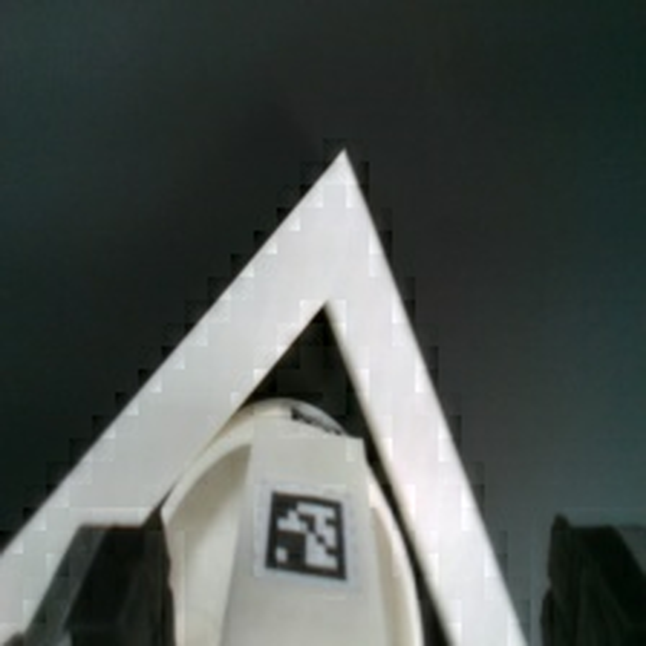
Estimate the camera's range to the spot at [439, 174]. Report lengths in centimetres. About 18.6 centimetres
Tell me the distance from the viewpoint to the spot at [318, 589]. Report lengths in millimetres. About 100 millimetres
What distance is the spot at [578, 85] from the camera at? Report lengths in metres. About 0.191 metres
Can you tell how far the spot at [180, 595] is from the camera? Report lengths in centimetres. About 16.7 centimetres
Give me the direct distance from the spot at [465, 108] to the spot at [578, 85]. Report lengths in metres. About 0.049 metres
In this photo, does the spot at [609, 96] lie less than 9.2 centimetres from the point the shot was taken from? Nope
